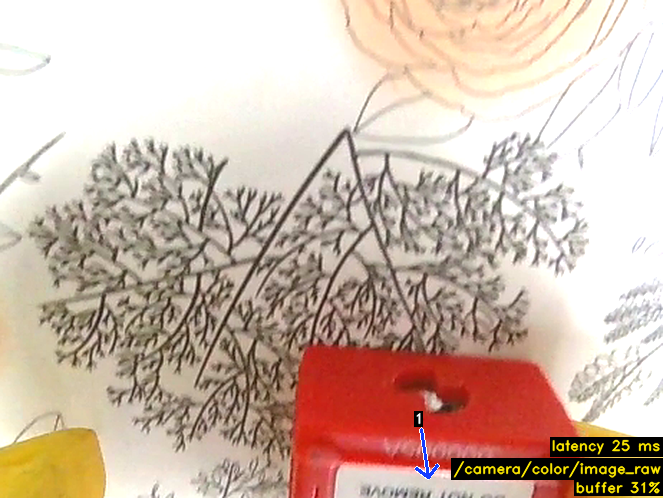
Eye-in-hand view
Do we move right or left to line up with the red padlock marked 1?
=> right
